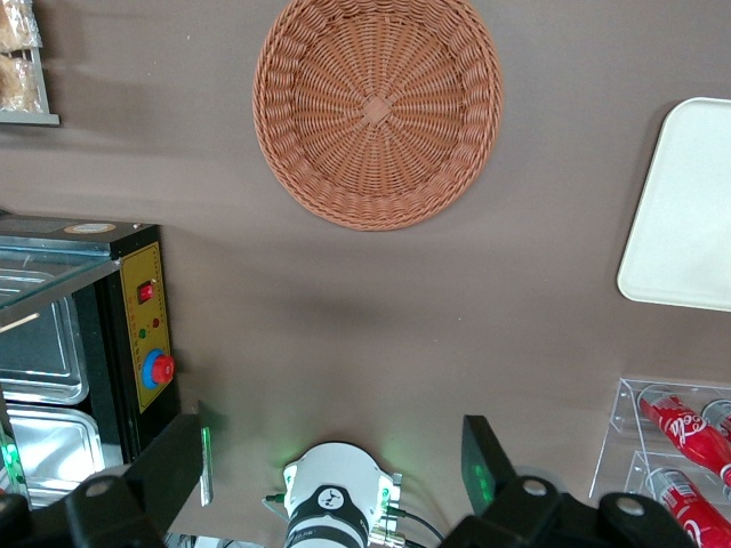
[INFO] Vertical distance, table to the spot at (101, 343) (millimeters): 135
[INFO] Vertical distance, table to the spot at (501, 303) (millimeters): 0
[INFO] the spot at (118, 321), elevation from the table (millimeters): 124
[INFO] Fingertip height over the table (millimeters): 473
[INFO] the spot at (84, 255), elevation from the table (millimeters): 125
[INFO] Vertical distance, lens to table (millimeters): 609
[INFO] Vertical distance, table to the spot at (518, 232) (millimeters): 0
